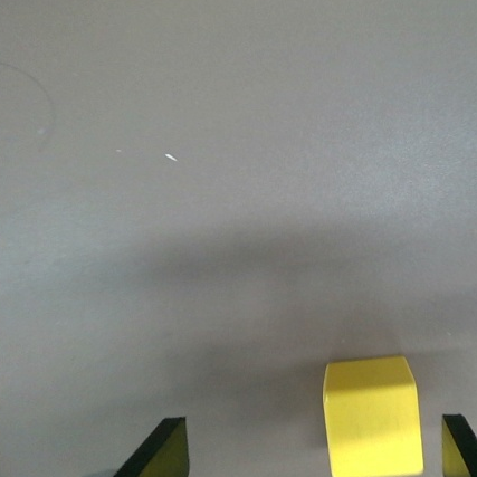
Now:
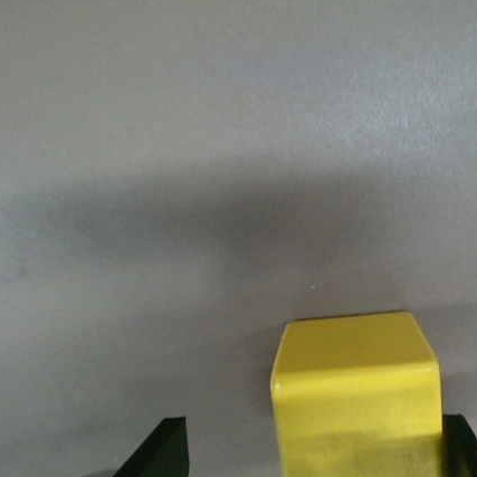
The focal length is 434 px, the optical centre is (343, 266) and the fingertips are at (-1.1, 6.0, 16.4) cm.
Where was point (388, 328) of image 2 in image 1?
[389, 365]
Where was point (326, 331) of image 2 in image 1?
[352, 367]
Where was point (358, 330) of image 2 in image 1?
[371, 366]
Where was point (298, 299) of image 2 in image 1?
[334, 348]
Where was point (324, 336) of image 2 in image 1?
[351, 371]
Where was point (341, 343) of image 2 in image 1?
[361, 375]
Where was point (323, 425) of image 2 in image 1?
[352, 422]
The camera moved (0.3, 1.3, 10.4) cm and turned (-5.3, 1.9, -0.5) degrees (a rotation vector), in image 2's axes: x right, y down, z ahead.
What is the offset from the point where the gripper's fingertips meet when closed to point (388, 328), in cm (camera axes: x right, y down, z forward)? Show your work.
Match in image 1: (389, 365)
Lens distortion: small, but the shift is too small to rely on once the turn is undone
Depth ≈ 15.4 cm
Right of the camera = (x - centre x) * depth / focal length = (388 - 343) * 15.4 / 434 = 1.6 cm
Down from the camera = (y - centre y) * depth / focal length = (328 - 266) * 15.4 / 434 = 2.2 cm
From the fingertips = (right, down, depth) - fingertips = (1.6, 2.2, 15.4) - (-1.1, 6.0, 16.4) = (2.7, -3.8, -1.0) cm
Would closing now pinch that exact spot? no
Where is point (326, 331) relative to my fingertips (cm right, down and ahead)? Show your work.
Match in image 1: (352, 367)
Lens distortion: small, but the shift is too small to rely on once the turn is undone
Depth ≈ 15.8 cm
Right of the camera = (x - centre x) * depth / focal length = (326 - 343) * 15.8 / 434 = -0.6 cm
Down from the camera = (y - centre y) * depth / focal length = (331 - 266) * 15.8 / 434 = 2.4 cm
From the fingertips = (right, down, depth) - fingertips = (-0.6, 2.4, 15.8) - (-1.1, 6.0, 16.4) = (0.5, -3.6, -0.6) cm
Would closing now pinch that exact spot? no
